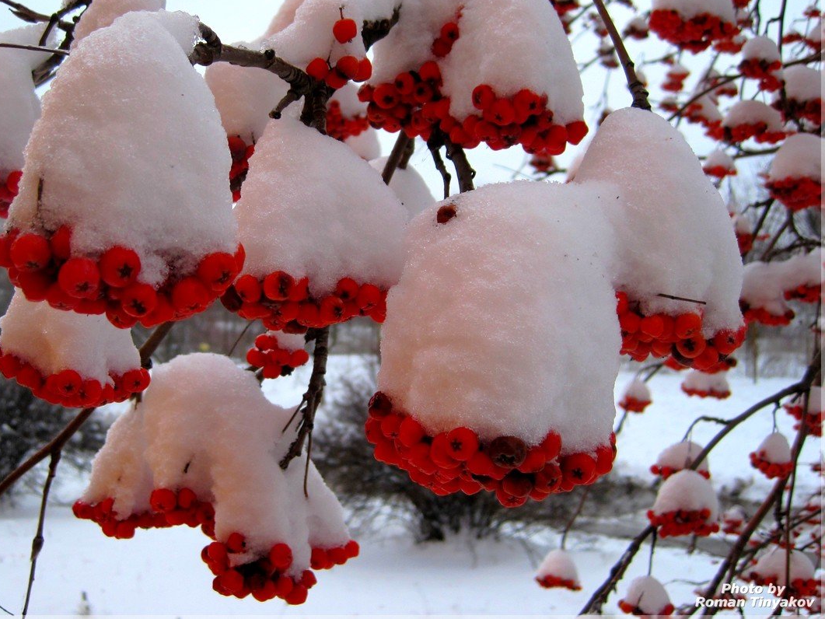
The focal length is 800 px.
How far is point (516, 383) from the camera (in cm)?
34.7
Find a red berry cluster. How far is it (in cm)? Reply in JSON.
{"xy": [107, 278], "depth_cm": 30.7}
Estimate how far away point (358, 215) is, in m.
0.443
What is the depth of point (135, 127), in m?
0.321
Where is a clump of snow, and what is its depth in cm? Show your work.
Position in the image: (130, 152)
Opposite edges: (115, 21), (147, 282)
Apparent size = √((147 − 115)² + (282 − 21)²) = 263 px
Actual size ≈ 10.6 cm
Depth = focal length × actual size / apparent size = 800 × 10.6 / 263 = 32.2 cm
